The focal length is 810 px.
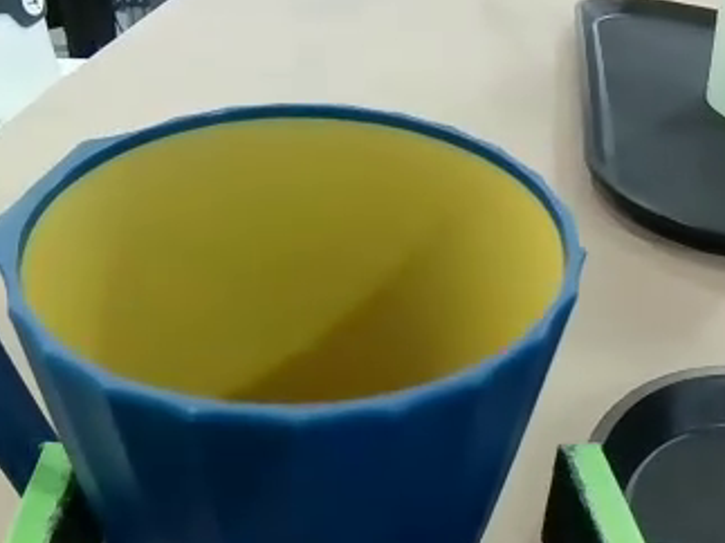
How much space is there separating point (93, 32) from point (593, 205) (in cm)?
210.0

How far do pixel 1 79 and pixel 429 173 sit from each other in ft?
2.08

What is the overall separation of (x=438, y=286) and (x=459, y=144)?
0.090ft

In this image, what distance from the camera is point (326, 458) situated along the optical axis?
0.08 metres

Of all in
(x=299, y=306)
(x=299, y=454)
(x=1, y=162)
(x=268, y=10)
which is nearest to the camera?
(x=299, y=454)

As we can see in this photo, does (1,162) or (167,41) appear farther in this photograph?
(167,41)

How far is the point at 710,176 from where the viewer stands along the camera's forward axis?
0.37m

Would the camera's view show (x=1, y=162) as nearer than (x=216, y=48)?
Yes

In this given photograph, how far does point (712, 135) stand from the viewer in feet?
1.34

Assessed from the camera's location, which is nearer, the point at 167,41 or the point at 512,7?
the point at 167,41

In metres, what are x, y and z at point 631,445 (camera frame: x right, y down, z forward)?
(0.078, 0.050, 0.222)

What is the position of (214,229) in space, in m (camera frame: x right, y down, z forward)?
(-0.027, -0.008, 0.145)

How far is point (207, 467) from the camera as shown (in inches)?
3.33

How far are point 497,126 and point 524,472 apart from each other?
229mm

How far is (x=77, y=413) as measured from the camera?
0.09 m

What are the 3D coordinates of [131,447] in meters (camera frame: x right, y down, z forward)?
(-0.026, 0.020, 0.087)

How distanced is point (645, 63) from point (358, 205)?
40.7 cm

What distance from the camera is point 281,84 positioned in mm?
449

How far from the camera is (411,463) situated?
8.8 centimetres

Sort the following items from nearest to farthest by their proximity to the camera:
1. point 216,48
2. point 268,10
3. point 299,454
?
1. point 299,454
2. point 216,48
3. point 268,10

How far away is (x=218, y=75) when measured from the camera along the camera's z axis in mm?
460

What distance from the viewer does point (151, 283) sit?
141 millimetres

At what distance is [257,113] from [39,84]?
0.64 meters
